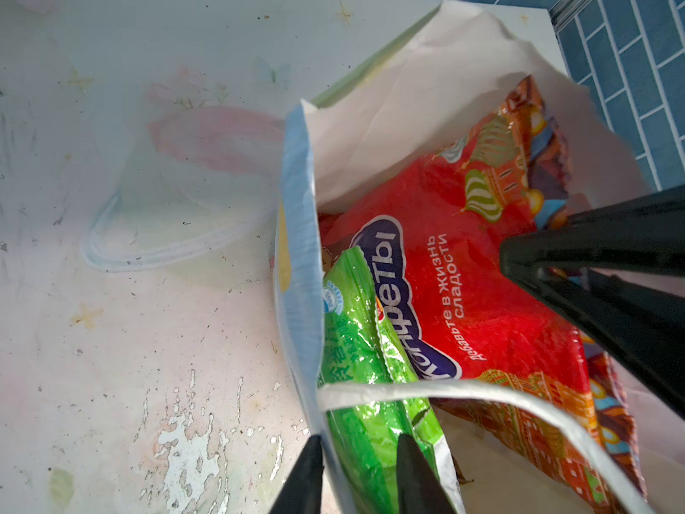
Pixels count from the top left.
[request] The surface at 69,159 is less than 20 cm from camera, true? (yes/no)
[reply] no
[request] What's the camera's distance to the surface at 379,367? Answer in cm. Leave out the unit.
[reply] 12.4
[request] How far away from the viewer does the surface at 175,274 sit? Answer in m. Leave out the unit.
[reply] 0.304
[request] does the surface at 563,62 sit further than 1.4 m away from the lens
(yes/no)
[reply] no
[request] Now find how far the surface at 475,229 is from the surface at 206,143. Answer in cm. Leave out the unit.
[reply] 31.6
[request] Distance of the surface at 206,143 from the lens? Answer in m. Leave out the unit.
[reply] 0.337
